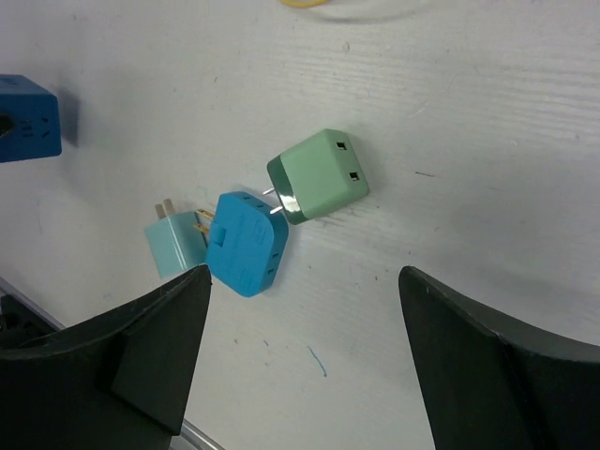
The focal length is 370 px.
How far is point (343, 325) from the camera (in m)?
0.24
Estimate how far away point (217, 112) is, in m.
0.26
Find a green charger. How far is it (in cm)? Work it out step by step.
Location: (317, 177)
Endpoints: (277, 196), (355, 157)
Apparent size = sqrt((355 - 277)**2 + (196 - 157)**2) = 87 px
Real size ~ 4.9 cm
Distance from the camera = focal length * real size / apparent size = 370 * 4.9 / 87 = 20.8 cm
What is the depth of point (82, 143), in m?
0.36
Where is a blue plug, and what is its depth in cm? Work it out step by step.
Location: (248, 236)
Endpoints: (231, 287), (259, 199)
Apparent size = sqrt((259 - 231)**2 + (287 - 199)**2) = 92 px
Real size ~ 6.5 cm
Distance from the camera = focal length * real size / apparent size = 370 * 6.5 / 92 = 26.1 cm
